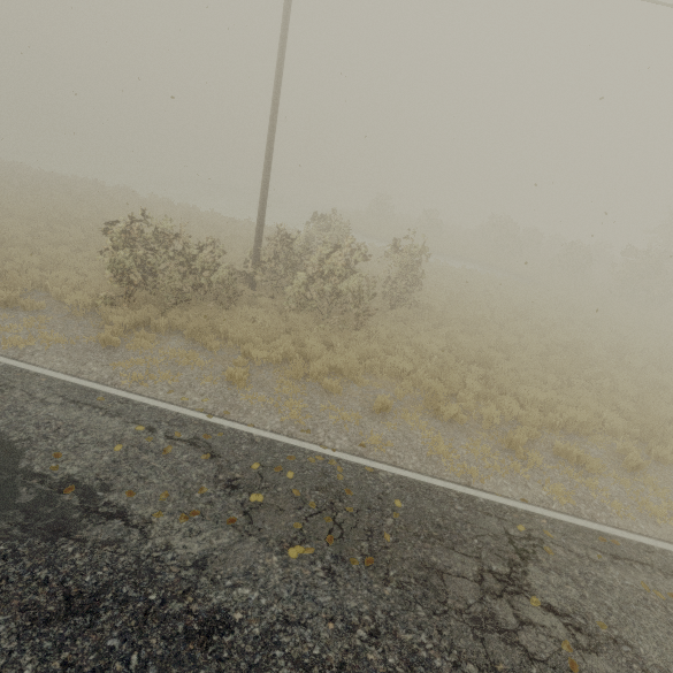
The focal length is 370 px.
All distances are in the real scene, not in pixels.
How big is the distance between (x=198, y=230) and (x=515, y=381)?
706 inches

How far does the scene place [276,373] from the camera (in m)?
9.48

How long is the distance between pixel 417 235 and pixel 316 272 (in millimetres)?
22350

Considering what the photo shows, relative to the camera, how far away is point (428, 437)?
8.13 meters

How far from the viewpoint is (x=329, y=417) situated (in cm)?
819

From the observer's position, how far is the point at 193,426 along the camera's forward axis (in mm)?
7038

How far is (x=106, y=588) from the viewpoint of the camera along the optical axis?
4.28 metres

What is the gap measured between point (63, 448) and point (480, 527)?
694 cm

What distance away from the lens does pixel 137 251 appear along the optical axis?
33.9 feet

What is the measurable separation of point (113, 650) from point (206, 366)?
6054mm

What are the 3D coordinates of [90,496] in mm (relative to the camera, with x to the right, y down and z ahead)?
(-3537, 2306, 5312)

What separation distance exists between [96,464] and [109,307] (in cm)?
637

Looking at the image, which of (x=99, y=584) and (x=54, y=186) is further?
(x=54, y=186)

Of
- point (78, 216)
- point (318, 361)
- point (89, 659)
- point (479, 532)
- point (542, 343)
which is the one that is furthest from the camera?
point (78, 216)

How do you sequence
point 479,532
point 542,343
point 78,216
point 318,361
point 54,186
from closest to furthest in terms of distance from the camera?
point 479,532
point 318,361
point 542,343
point 78,216
point 54,186

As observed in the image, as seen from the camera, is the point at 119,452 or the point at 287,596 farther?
the point at 119,452

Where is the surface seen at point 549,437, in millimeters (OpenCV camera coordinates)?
(5269, 2509, 8926)

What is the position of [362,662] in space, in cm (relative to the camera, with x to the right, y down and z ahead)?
(30, 365, 402)

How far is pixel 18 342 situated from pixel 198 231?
13674 mm

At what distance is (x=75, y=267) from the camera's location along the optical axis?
13.4 metres

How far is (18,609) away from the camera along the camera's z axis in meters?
3.98

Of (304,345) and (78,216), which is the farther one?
(78,216)

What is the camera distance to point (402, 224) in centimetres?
3499
